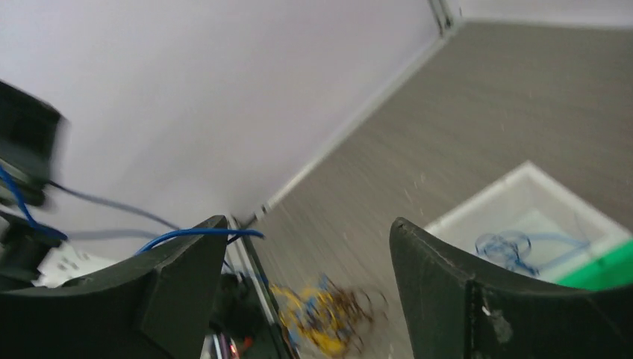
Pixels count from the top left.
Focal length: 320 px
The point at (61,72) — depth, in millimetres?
553
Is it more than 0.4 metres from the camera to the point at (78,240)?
yes
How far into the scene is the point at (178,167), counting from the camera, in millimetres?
711
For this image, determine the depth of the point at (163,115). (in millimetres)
649
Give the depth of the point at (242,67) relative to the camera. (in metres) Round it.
0.67
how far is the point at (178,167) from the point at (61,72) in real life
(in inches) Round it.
10
